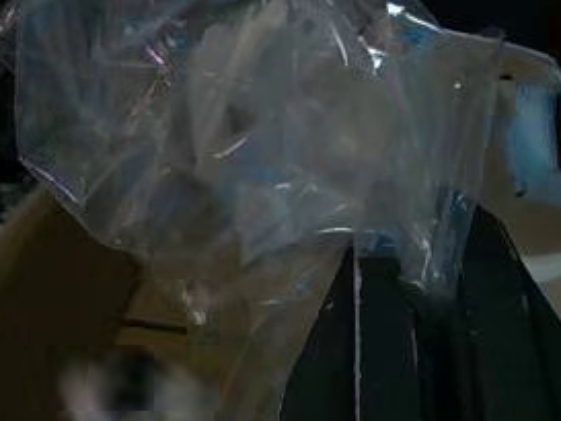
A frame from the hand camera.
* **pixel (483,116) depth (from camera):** 9.8cm
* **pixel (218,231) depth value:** 12.0cm
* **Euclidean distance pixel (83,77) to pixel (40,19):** 1.3cm
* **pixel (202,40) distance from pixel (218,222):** 2.7cm
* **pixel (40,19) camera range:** 13.5cm
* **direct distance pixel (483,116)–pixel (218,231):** 4.2cm
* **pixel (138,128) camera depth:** 12.8cm
